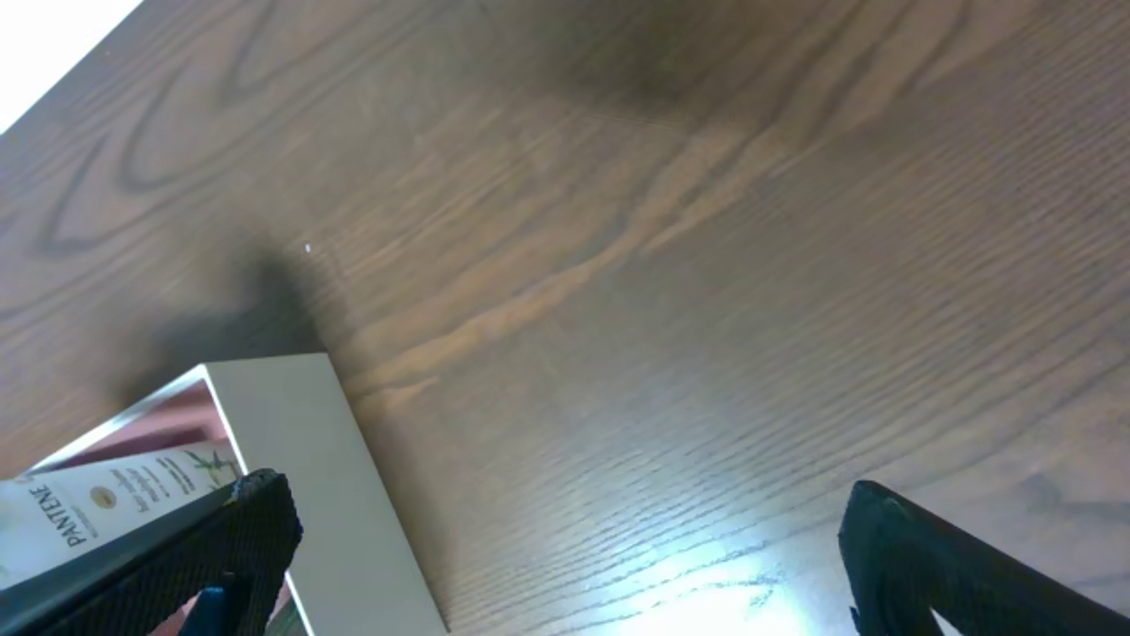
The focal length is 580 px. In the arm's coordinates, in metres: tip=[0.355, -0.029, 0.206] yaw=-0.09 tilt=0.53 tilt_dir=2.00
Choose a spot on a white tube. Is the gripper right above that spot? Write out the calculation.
White tube: pixel (76, 506)
Where the gripper would land: (676, 393)
Offset right in the image ≈ -0.231 m
Offset up in the image ≈ -0.041 m
Image right, in the arm's axes = (cos(yaw), sin(yaw)) = (cos(-0.09), sin(-0.09)) = (0.996, -0.090)
Image up, in the arm's axes = (-sin(yaw), cos(yaw)) = (0.090, 0.996)
Move = offset right × image right + offset up × image up = -0.231 × (0.996, -0.090) + (-0.041) × (0.090, 0.996) = (-0.234, -0.020) m
New position = tip + move = (0.355, -0.029) + (-0.234, -0.020) = (0.121, -0.049) m
Length of the move = √((-0.234)² + (-0.020)²) = 0.235 m
Lined up (within 0.02 m)? 0.235 ≥ 0.02, so no
